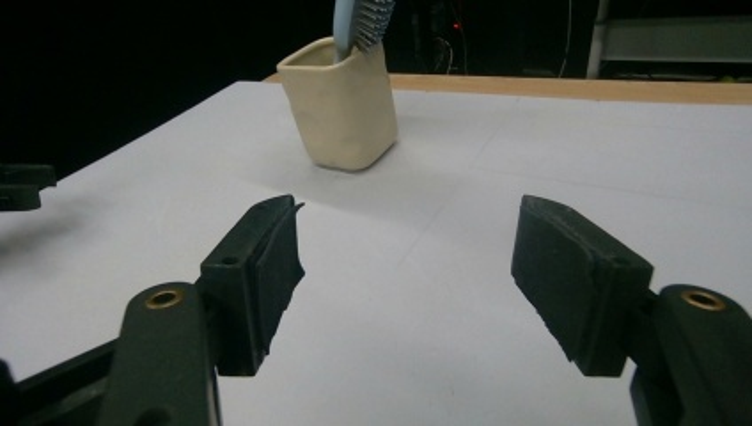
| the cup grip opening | 10 cm. |
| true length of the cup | 14 cm. |
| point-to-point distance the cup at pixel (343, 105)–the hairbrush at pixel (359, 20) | 7 cm. |
